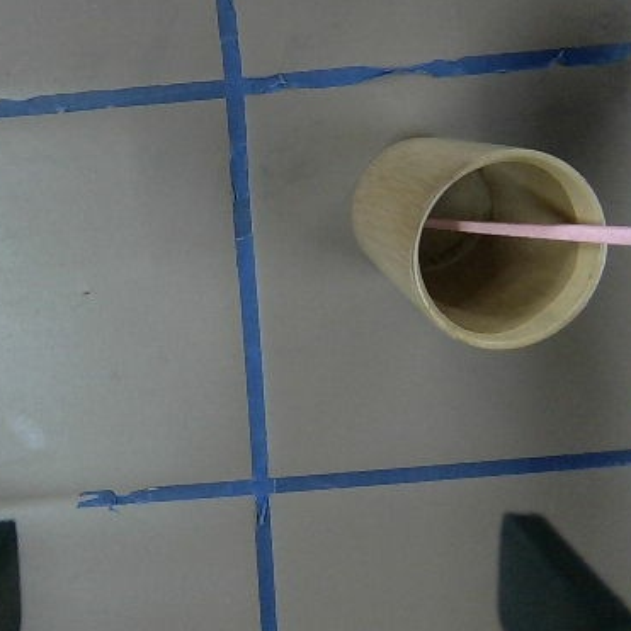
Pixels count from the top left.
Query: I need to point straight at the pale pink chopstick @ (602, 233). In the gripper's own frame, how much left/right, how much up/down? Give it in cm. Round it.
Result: It's 15 cm right and 5 cm up.
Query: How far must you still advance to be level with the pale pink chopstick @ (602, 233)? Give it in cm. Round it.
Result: Roughly 16 cm ahead of the tips.
